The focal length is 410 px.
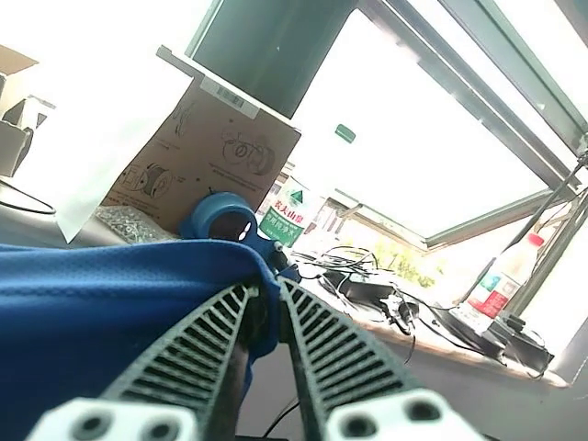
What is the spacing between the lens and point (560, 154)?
99.1cm

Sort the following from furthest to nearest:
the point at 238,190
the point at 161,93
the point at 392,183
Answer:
the point at 392,183 → the point at 238,190 → the point at 161,93

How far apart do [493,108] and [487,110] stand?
0.043 feet

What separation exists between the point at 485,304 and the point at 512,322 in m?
0.18

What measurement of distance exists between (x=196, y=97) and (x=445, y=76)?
51.1 cm

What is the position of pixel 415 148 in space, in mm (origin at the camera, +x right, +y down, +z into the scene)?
(255, -165, 946)

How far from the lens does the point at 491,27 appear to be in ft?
2.38

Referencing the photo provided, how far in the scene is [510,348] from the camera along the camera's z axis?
3.048 feet

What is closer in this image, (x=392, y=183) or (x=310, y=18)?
(x=310, y=18)

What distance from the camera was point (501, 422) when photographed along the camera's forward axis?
98.2 centimetres

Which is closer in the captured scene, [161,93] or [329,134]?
[161,93]

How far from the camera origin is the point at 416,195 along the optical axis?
1092mm

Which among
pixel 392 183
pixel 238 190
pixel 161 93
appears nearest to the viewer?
pixel 161 93

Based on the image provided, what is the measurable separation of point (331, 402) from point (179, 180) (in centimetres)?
49.4

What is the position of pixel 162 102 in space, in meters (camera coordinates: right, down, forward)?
(-0.137, -0.115, 0.402)

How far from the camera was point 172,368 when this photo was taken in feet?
0.30

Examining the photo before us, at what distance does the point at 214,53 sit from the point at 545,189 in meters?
0.96

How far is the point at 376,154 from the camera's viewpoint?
0.94m

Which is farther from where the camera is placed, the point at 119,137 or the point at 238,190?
the point at 238,190

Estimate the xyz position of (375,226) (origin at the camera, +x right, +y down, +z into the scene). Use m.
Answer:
(0.196, 0.015, 1.139)

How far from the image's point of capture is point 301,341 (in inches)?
4.02

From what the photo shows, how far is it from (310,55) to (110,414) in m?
0.61

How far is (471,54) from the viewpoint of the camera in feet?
2.52
